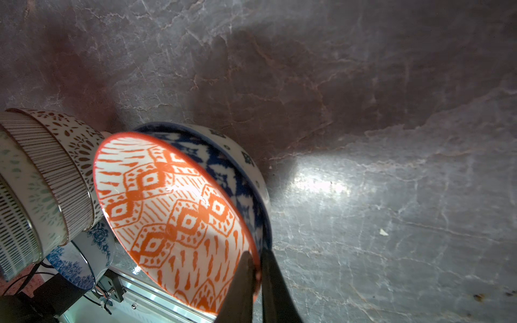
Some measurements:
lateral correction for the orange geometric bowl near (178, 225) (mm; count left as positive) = 62
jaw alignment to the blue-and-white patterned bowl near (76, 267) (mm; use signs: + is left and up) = [264, -165]
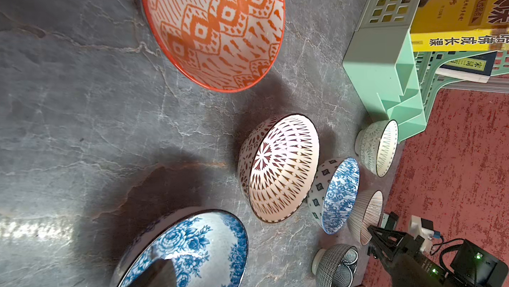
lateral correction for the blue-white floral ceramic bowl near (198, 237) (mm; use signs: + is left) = 84
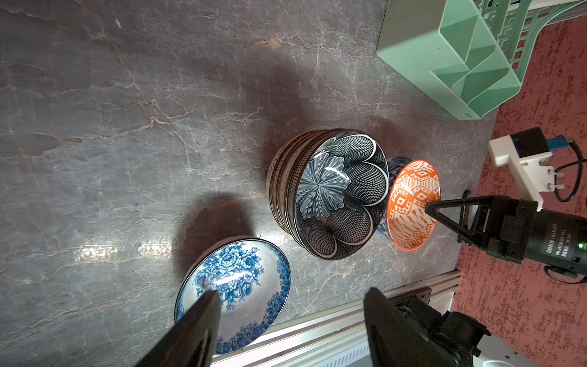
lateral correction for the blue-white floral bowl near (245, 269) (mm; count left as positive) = 56
